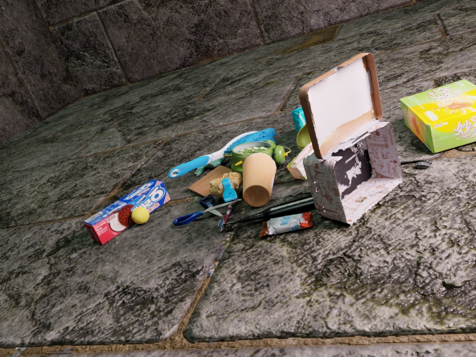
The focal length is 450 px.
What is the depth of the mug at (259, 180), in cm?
100.3
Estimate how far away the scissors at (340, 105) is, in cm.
116.8
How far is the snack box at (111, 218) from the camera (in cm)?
110.7
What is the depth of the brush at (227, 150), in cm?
120.5
